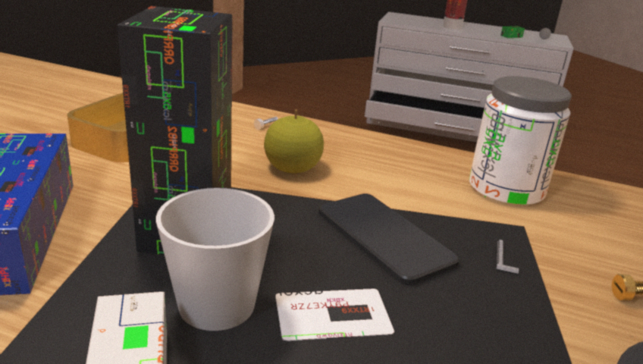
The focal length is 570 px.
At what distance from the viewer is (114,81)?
0.900 metres

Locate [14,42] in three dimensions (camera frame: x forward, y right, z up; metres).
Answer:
(2.500, -1.340, 0.606)

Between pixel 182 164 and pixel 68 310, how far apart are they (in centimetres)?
13.9

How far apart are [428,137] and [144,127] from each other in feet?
6.693

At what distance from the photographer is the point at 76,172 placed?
626mm

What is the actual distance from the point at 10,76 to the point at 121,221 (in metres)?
0.487

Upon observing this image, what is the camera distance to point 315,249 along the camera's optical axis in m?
0.529

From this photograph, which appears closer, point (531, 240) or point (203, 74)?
point (203, 74)

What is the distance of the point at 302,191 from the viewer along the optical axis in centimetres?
62.8

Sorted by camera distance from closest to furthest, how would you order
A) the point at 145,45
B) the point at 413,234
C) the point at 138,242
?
the point at 145,45, the point at 138,242, the point at 413,234

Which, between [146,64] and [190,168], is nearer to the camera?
[146,64]

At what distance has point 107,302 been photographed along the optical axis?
386mm

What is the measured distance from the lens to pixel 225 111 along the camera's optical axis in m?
0.488

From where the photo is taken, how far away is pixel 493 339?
0.441 m

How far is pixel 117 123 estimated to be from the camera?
74.7 centimetres

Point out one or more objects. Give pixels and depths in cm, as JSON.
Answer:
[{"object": "card", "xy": [332, 315], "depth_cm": 45.0}, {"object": "jar", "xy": [519, 139], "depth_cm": 59.6}, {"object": "cup", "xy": [215, 271], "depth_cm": 39.0}, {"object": "bolt", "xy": [261, 123], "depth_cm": 76.4}]

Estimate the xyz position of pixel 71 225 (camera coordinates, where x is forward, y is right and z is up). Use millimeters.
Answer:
(534, -233, -41)

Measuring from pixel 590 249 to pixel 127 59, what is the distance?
0.461 m
